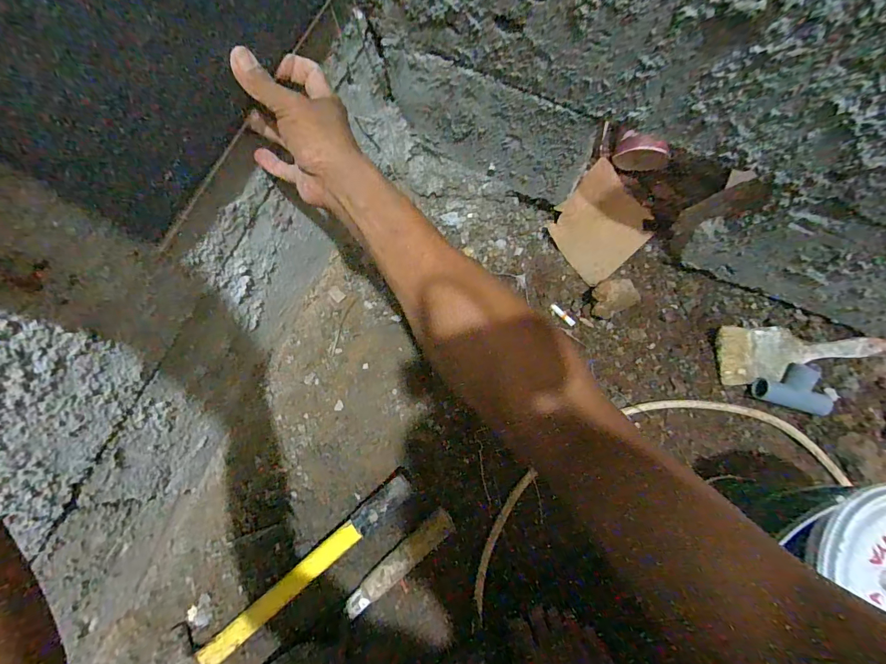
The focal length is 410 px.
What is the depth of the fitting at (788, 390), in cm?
54.2
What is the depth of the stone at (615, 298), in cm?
57.5
